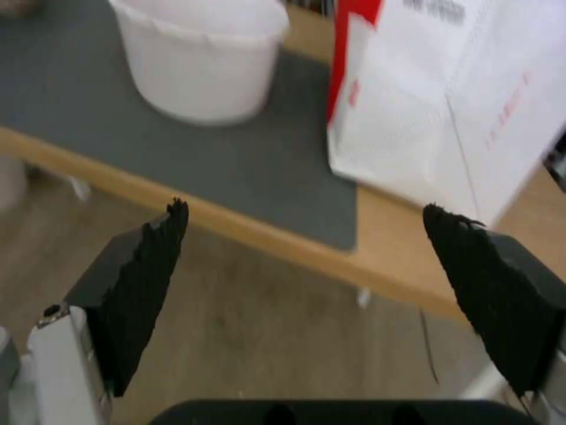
**Which is nearer in depth, the surface at (x=385, y=332) or the surface at (x=119, y=43)?
A) the surface at (x=119, y=43)
B) the surface at (x=385, y=332)**
A) the surface at (x=119, y=43)

**Find the depth of the surface at (x=394, y=222).
A) 67 centimetres
B) 34 centimetres**
B) 34 centimetres

**Distance between the surface at (x=394, y=222) and the surface at (x=119, y=43) please
A) 102 centimetres
B) 22 centimetres
C) 47 centimetres
D) 219 centimetres**
C) 47 centimetres

**Is the surface at (x=76, y=202) nearer to the point the photo was taken from than the surface at (x=496, y=169)?
A) Yes
B) No**
B) No

